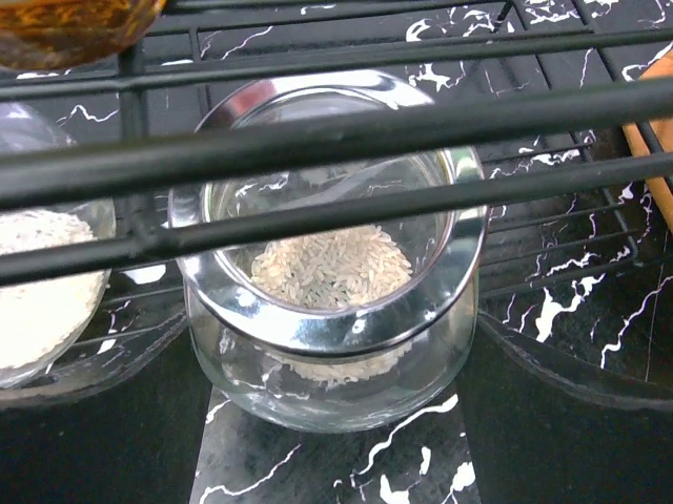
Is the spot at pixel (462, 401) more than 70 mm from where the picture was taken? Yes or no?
Yes
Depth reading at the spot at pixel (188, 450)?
~114 mm
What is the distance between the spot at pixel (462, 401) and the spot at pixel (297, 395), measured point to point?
~59 mm
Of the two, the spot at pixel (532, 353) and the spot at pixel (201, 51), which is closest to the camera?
The spot at pixel (532, 353)
